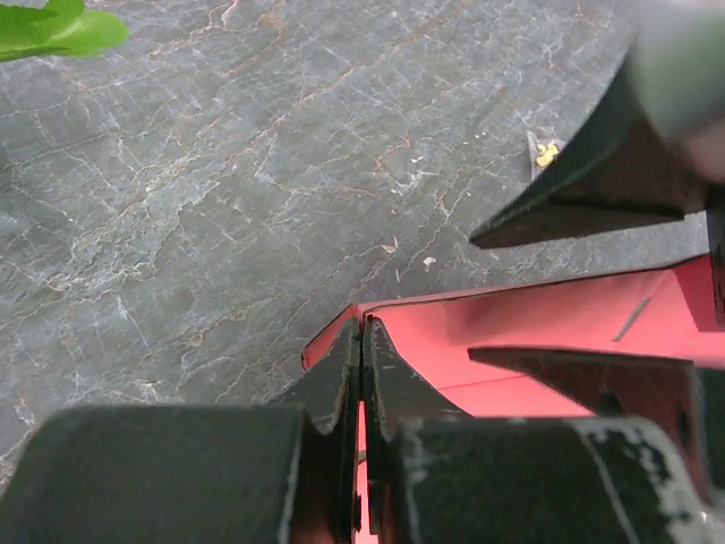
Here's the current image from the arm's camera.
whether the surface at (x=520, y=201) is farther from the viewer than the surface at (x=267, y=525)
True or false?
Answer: true
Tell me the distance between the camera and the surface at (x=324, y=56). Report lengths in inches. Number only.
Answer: 12.5
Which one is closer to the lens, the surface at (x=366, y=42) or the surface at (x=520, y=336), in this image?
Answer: surface at (x=520, y=336)
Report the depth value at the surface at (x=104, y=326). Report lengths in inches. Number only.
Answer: 8.0
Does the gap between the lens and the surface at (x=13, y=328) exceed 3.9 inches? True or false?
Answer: true
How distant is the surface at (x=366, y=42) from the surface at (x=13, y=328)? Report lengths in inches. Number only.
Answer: 11.4
